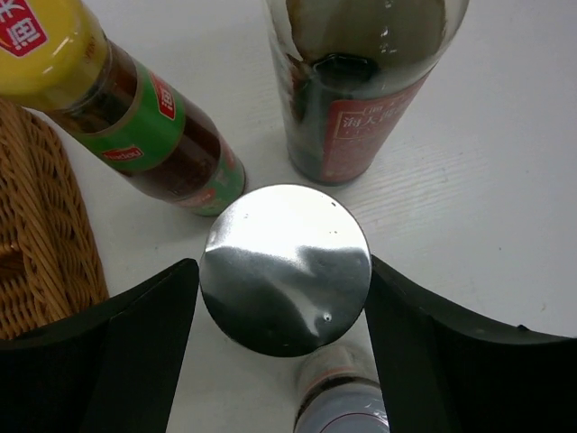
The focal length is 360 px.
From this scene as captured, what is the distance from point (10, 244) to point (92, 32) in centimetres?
18.0

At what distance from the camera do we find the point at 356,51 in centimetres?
10.3

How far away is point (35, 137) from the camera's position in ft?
0.789

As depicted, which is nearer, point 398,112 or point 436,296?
point 436,296

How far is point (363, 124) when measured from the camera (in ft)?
0.464

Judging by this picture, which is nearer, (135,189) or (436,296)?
(436,296)

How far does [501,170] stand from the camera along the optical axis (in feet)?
0.870

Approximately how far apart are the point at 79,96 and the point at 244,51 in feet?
0.703

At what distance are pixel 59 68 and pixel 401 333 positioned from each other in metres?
0.112

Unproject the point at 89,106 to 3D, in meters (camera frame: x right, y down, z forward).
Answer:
(-0.058, -0.033, 0.102)

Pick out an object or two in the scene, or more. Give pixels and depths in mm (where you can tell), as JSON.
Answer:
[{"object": "tall clear bottle", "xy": [361, 90]}, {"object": "shiny silvery cap", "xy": [285, 269], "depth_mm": 108}, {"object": "yellow-capped green bottle", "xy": [135, 118], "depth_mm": 118}, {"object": "short jar", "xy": [348, 407], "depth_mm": 161}]

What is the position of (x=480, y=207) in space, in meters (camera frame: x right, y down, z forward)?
(0.142, -0.009, 0.263)

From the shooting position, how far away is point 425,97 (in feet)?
0.898

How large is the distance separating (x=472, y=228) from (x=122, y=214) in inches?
10.45

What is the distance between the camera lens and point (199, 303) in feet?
0.861

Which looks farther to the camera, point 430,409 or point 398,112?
point 398,112

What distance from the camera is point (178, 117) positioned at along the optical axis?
0.141 metres

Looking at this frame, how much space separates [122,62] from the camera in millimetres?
107
